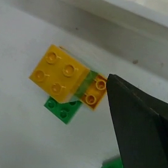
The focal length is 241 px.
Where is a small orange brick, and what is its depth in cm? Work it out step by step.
Location: (93, 90)
Edge pixels: (86, 104), (105, 78)
Size in pixels = √((105 − 86)² + (104 − 78)²) = 32 px
Physical size ≈ 2.9 cm
Distance = focal length × physical size / size in pixels = 241 × 2.9 / 32 = 21.8 cm
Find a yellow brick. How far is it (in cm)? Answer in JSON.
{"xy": [58, 73], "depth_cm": 17.1}
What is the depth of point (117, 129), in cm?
12.8
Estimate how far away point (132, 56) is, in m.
0.24
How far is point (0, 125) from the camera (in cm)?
27.5
